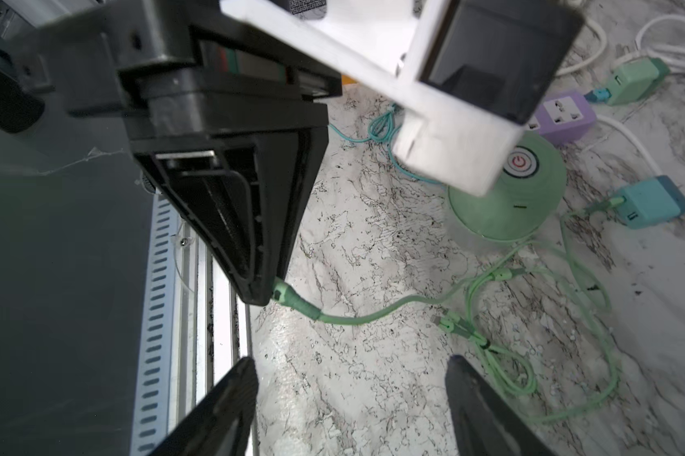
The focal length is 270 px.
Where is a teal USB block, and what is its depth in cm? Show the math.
Position in the image: (656, 202)
Edges: (645, 180), (657, 223)
Size in pixels = sqrt((657 - 645)**2 + (223 - 180)**2) = 45 px
Physical size ~ 4.3 cm
Depth = focal length * physical size / size in pixels = 270 * 4.3 / 45 = 25.8 cm
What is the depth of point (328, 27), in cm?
9.0
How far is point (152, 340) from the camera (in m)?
0.321
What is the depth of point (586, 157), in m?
0.336
